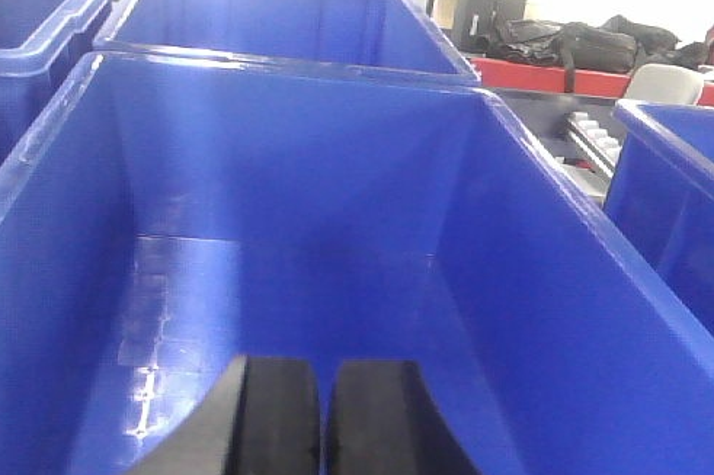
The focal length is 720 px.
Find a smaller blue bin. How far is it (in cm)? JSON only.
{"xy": [185, 7], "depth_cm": 99.1}
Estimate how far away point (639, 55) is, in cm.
227.6
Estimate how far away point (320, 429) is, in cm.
10.0
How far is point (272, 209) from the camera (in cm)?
65.2
